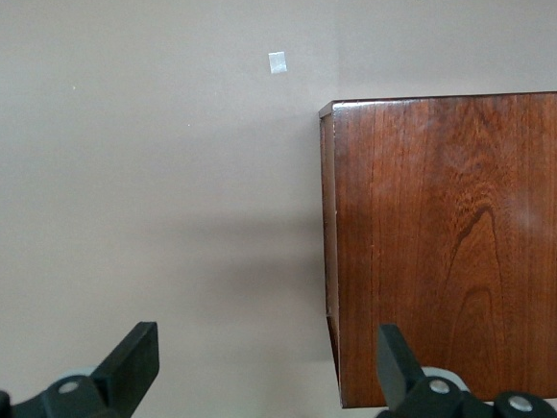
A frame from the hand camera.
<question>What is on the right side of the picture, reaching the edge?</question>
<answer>a boxy piece of brown wood-grain furniture</answer>
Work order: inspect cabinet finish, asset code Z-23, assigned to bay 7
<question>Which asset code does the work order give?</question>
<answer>Z-23</answer>
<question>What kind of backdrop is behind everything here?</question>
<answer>a plain, pale grey-beige surface</answer>
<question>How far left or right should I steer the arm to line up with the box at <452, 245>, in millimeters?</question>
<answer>180 mm to the right.</answer>
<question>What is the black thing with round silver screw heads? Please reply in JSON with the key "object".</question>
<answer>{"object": "robot gripper"}</answer>
